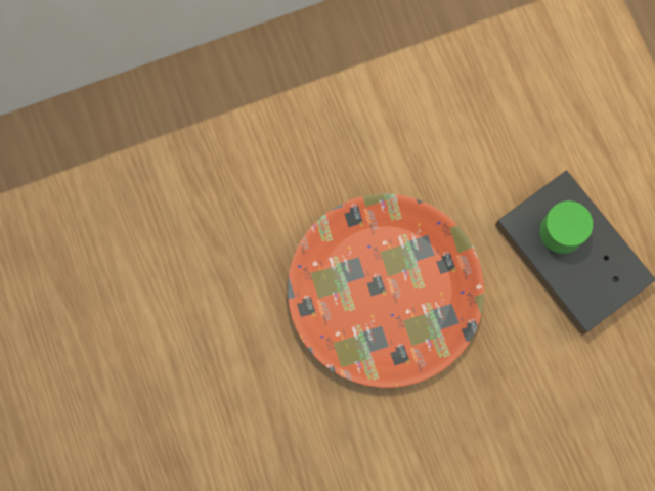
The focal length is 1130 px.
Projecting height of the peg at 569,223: 0.025 metres
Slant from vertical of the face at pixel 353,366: 66°
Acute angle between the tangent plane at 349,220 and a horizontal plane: 24°
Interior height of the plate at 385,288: 0.009 metres
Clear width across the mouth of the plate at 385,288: 0.133 metres
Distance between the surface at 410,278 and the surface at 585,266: 0.123 metres
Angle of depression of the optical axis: 77°
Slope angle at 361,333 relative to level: 0°
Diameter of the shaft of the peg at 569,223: 0.031 metres
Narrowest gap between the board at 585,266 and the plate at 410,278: 0.024 metres
